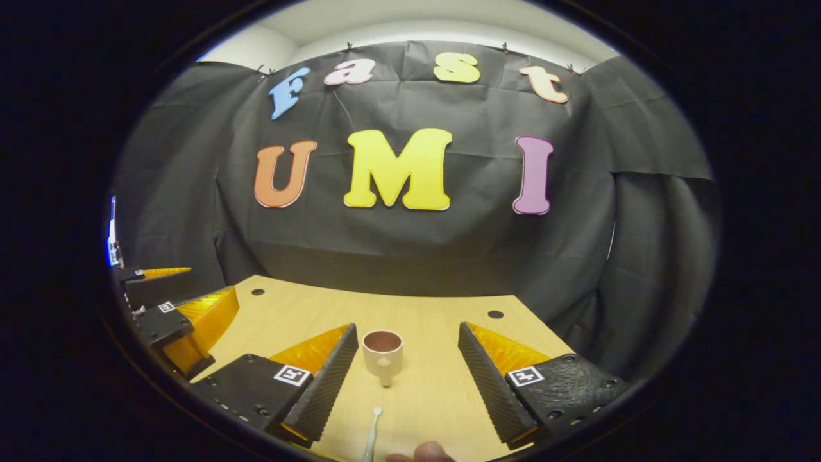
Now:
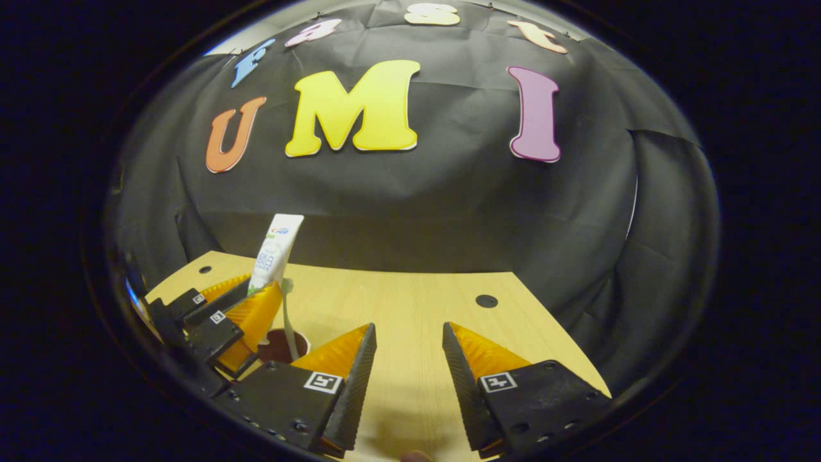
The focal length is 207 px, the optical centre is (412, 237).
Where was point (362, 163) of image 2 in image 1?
[408, 218]
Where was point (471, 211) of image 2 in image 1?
[484, 253]
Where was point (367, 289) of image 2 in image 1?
[411, 308]
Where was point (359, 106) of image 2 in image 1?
[407, 171]
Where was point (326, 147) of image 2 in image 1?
[380, 203]
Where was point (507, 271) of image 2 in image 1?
[510, 294]
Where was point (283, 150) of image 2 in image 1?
[341, 199]
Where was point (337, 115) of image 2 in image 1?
[388, 176]
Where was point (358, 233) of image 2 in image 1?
[403, 268]
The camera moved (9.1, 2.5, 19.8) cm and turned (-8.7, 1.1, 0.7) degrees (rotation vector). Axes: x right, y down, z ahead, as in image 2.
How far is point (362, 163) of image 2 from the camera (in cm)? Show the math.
Match in image 1: (408, 218)
Lens distortion: too large to triangulate
Depth ≈ 44.1 cm
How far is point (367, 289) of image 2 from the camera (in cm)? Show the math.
Match in image 1: (411, 308)
Lens distortion: too large to triangulate
Depth ≈ 45.6 cm
